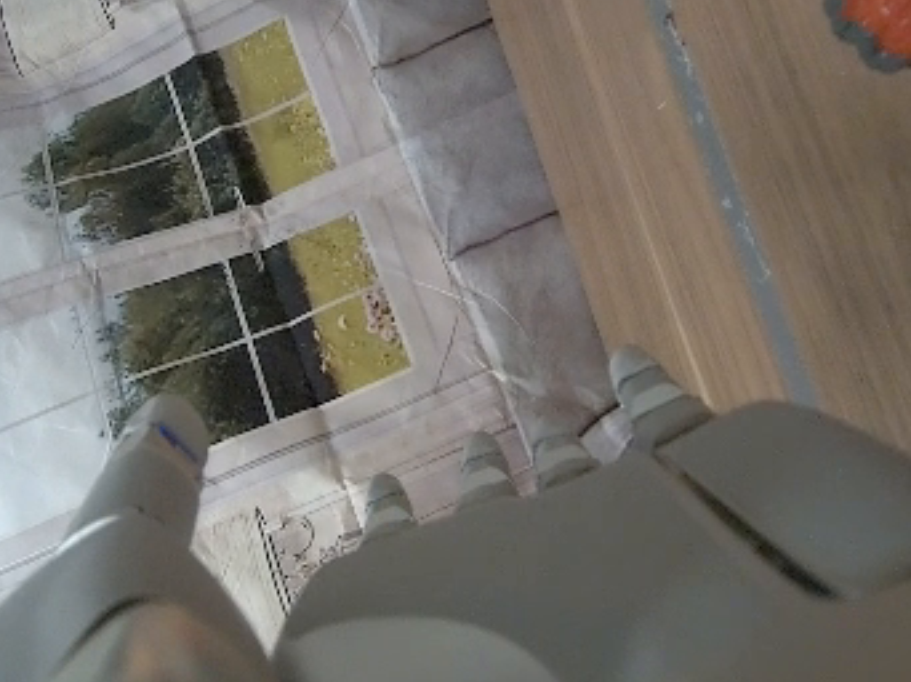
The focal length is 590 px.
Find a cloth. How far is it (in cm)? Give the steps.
Pixel: (448, 91)
Endpoints: (432, 48), (502, 232)
Size in pixels = sqrt((502 - 432)^2 + (232 - 48)^2) = 197 px
True size ≈ 17.9 cm
Depth = focal length * true size / size in pixels = 590 * 17.9 / 197 = 53.6 cm
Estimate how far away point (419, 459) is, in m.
0.499
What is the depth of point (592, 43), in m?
0.356
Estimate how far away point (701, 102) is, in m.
0.265
